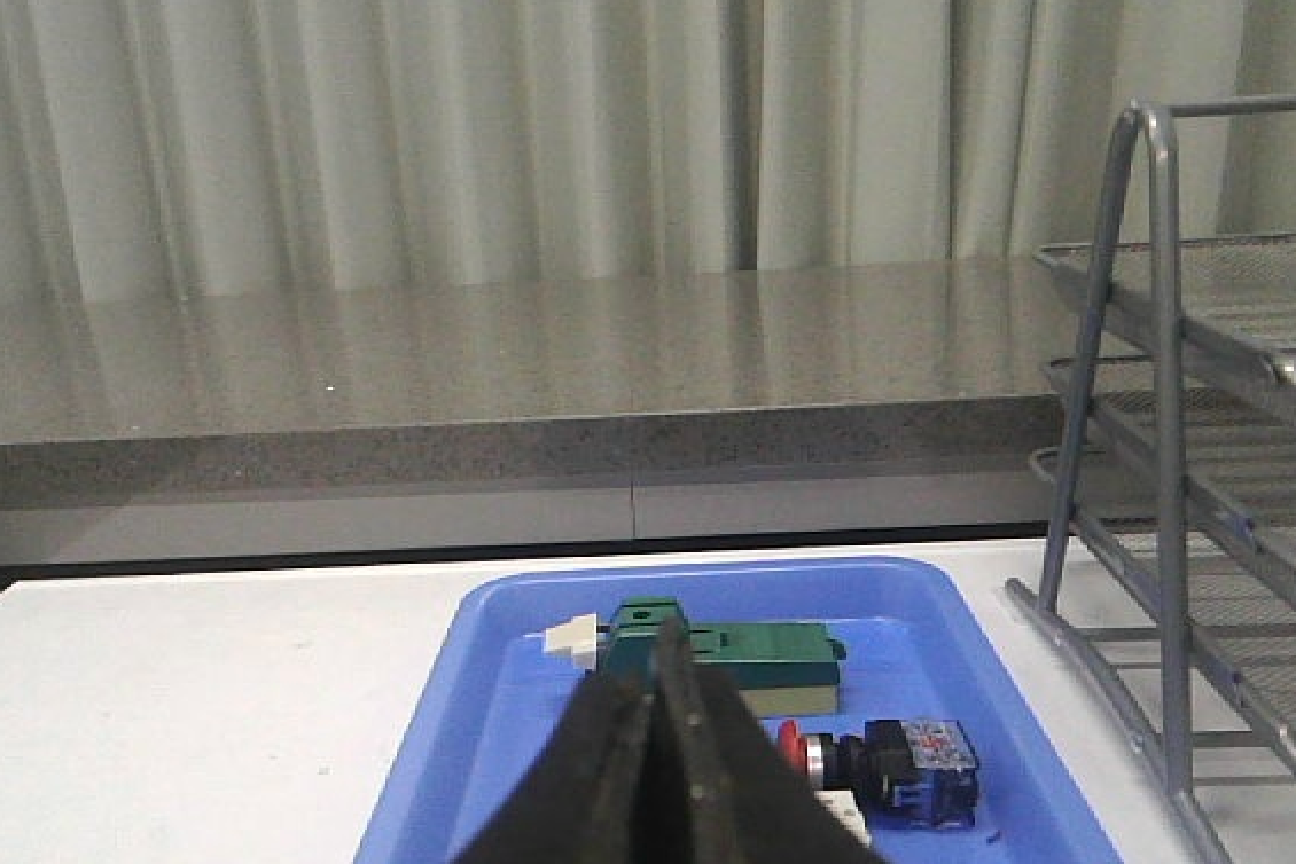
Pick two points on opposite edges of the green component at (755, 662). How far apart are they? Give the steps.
True size ~ 10.8 cm
Edge pixels: (608, 638), (839, 676)
Size in pixels = sqrt((839 - 608)**2 + (676 - 638)**2) = 234 px
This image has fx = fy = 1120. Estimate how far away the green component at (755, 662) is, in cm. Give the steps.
Depth = focal length * true size / size in pixels = 1120 * 10.8 / 234 = 51.7 cm
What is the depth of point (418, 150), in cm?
124.0
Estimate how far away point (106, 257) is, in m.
1.267
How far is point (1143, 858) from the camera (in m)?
0.424
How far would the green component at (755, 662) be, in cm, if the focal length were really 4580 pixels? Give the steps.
Depth = focal length * true size / size in pixels = 4580 * 10.8 / 234 = 211.4 cm
